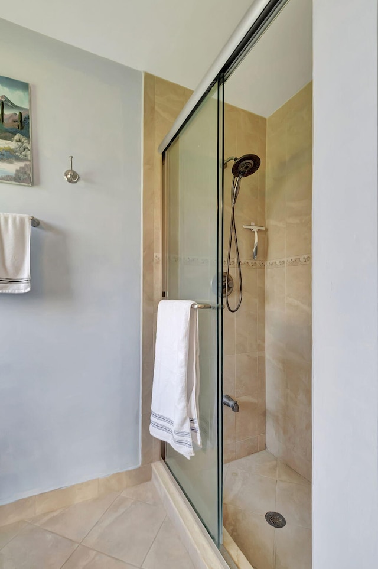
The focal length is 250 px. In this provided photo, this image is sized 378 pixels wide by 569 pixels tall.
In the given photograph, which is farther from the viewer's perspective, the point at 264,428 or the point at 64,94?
the point at 264,428

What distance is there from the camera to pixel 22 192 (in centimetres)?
115

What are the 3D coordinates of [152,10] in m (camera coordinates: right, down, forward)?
(-0.16, -1.20, 1.09)

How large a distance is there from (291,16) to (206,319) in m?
1.35

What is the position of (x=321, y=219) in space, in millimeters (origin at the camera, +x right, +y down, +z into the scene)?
(222, -109, 417)

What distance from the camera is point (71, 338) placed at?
4.08 ft

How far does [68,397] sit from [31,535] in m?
0.55

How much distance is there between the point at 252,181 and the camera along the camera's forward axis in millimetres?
1688

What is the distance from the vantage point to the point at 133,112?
1373mm

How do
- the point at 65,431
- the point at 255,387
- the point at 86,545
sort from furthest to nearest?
the point at 255,387
the point at 65,431
the point at 86,545

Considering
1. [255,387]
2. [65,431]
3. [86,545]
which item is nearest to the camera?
[86,545]

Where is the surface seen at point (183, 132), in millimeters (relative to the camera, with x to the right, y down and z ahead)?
(-25, -763, 1244)

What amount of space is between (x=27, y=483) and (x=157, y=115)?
1998mm

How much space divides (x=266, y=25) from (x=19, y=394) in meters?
1.67

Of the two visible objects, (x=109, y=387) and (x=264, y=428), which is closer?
(x=109, y=387)

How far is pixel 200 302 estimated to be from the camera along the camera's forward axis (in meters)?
1.05

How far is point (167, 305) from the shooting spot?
1169 millimetres

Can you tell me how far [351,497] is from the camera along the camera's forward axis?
356 millimetres

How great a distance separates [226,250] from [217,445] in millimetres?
1033

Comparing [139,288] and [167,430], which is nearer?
[167,430]

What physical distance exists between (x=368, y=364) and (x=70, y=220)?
1310 mm

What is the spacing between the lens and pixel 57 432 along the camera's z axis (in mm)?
1208

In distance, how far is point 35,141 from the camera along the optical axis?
118 centimetres
